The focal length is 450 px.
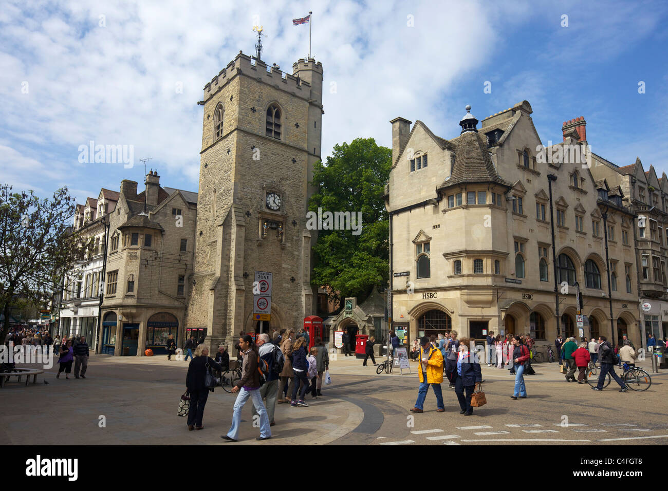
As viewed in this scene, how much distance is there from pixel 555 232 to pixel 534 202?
123 inches

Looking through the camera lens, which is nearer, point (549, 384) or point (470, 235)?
point (549, 384)

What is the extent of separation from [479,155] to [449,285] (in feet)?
27.0

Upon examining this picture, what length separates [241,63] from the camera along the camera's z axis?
1462 inches

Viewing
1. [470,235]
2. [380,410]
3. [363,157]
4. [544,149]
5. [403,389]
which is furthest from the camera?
[363,157]

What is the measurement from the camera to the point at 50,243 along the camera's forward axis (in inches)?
625

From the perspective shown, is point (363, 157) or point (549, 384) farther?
point (363, 157)

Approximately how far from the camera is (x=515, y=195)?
95.2ft

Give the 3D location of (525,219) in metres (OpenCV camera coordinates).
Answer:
(12.56, -1.70, 29.39)

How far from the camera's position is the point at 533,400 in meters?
12.4

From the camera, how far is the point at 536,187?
102 ft

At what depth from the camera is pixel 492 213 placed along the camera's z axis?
26875 millimetres

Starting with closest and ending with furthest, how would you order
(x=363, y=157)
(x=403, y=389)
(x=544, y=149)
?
1. (x=403, y=389)
2. (x=544, y=149)
3. (x=363, y=157)

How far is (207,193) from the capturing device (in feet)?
128

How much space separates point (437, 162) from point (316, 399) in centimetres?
2090

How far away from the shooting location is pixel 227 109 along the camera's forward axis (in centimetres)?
3834

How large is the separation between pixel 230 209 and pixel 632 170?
122ft

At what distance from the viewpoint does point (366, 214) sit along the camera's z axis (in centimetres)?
3741

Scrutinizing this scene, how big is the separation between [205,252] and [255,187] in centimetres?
685

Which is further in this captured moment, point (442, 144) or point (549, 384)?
point (442, 144)

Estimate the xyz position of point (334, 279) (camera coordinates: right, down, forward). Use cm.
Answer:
(6, 276, 3628)

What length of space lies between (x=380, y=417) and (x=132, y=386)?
9.14m

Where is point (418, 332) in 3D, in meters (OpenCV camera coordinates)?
(5.54, 5.71, 29.44)
